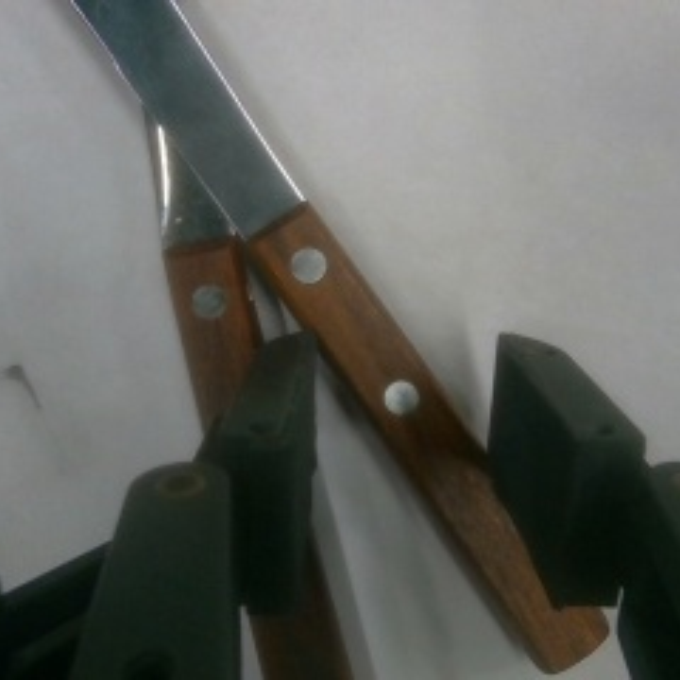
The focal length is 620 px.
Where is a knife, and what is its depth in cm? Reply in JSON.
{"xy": [483, 536], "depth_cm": 9.5}
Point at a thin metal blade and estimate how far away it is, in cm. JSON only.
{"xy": [168, 41], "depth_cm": 9.3}
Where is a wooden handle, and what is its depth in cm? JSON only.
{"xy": [318, 284], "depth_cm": 9.2}
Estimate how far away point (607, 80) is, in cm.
11.7
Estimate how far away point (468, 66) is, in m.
0.115
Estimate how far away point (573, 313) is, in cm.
12.1
